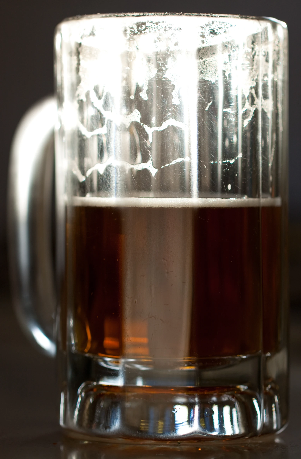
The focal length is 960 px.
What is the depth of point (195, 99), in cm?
31.1
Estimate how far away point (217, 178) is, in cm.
31.4
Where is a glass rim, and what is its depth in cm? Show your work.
Pixel: (166, 15)
Edges: (64, 19), (286, 24)
Apparent size = √((286 - 64)² + (24 - 19)²) = 222 px
True size ≈ 7.3 cm
Depth = focal length · true size / apparent size = 960 · 7.3 / 222 = 31.6 cm
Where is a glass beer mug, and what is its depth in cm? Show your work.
Pixel: (160, 225)
Edges: (156, 13), (160, 437)
Apparent size = √((160 - 156)² + (437 - 13)²) = 424 px
True size ≈ 14.0 cm
Depth = focal length · true size / apparent size = 960 · 14.0 / 424 = 31.7 cm
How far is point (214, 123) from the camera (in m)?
0.313
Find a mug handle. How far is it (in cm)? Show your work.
Pixel: (33, 224)
Edges: (33, 106), (44, 352)
Apparent size = √((44 - 33)² + (352 - 106)²) = 246 px
True size ≈ 9.8 cm
Depth = focal length · true size / apparent size = 960 · 9.8 / 246 = 38.2 cm
